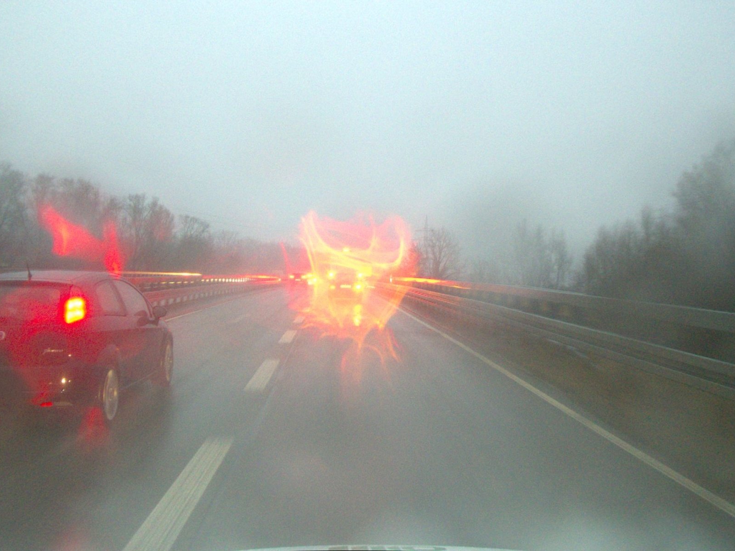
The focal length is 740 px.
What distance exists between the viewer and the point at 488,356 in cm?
1383

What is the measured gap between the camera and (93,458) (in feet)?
19.2

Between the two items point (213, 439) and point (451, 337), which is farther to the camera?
point (451, 337)

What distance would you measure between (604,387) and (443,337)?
8.06 metres

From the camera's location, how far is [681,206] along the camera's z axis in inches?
589

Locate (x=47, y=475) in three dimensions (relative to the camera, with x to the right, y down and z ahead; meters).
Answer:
(-2.39, 1.42, 5.49)

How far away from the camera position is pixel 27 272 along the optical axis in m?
5.76

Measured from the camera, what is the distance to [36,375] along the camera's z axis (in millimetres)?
5559

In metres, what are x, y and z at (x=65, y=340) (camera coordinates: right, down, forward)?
(-2.34, 0.48, 5.68)

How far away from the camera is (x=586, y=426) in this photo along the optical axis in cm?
784

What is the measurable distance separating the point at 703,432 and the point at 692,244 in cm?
852

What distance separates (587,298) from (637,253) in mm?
5333

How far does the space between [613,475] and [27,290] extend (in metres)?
4.83

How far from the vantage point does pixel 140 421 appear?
23.7 ft

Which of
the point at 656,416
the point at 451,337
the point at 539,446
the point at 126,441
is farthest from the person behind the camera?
the point at 451,337

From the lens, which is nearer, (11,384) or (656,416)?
(11,384)

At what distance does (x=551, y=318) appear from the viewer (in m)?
13.9

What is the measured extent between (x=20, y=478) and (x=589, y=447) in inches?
185

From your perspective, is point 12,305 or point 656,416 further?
point 656,416

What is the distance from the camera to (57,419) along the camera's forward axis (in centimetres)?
576

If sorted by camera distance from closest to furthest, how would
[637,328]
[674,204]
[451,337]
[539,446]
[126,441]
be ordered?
1. [126,441]
2. [539,446]
3. [637,328]
4. [674,204]
5. [451,337]

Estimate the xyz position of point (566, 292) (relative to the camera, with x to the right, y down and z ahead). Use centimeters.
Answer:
(333, 28, 1250)

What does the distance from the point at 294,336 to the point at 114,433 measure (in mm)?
10023
